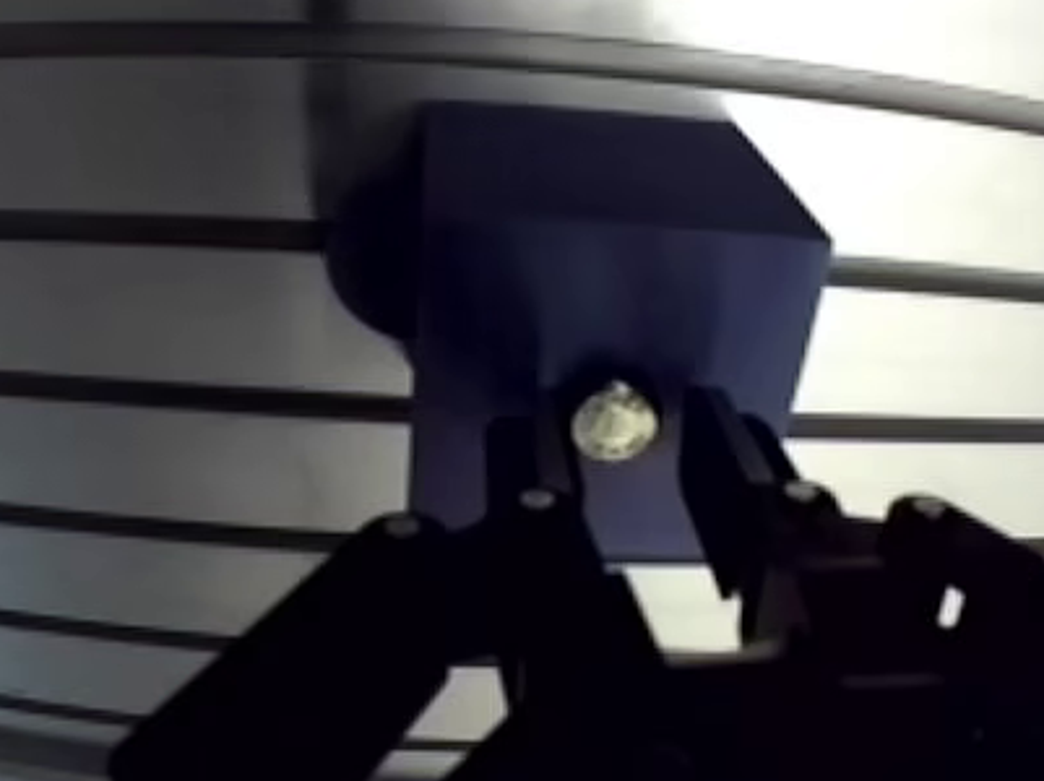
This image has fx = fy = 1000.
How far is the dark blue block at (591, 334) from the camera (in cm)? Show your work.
True size ~ 7.2 cm
Endpoints: (417, 321), (804, 350)
Size in pixels = sqrt((804 - 417)**2 + (350 - 321)**2) = 388 px
Depth = focal length * true size / size in pixels = 1000 * 7.2 / 388 = 18.6 cm
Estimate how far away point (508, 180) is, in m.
0.185
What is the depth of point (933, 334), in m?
0.260
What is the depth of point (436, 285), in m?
0.174
